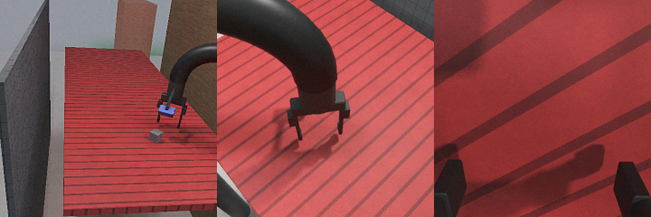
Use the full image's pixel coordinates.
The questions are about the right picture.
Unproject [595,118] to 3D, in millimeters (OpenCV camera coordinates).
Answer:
(32, 6, 142)

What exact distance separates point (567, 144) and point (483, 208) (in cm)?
8.4

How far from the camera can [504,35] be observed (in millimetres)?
117

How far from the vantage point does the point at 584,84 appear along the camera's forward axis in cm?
13.1

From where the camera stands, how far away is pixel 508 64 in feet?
0.408

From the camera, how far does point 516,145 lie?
0.150 meters

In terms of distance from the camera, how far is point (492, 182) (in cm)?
16.5

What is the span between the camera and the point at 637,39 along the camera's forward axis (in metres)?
0.120

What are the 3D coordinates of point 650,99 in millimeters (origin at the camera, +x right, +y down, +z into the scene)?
(62, -5, 136)

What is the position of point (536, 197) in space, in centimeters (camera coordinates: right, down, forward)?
(-0.4, 6.5, 17.3)

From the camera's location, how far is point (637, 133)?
5.81 inches

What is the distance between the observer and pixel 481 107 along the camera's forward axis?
137mm

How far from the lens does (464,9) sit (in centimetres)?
11.1

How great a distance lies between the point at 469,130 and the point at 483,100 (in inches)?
0.93
